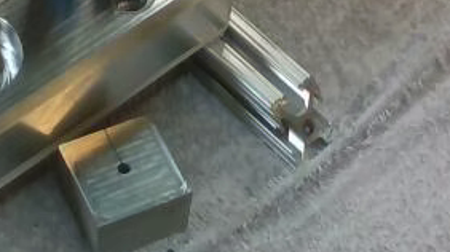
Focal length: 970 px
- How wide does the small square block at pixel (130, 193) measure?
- 4.2 cm
